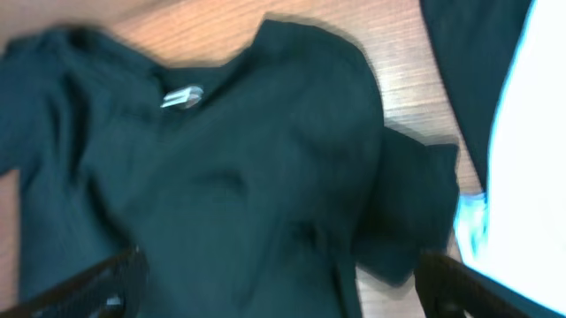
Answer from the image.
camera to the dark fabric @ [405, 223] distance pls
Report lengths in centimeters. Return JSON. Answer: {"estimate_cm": 24.1}
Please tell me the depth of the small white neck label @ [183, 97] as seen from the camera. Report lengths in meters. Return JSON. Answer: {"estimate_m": 0.295}
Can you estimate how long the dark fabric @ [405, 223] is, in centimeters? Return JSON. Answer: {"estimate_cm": 12.0}
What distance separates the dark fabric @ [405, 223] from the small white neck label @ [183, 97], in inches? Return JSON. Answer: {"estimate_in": 9.6}
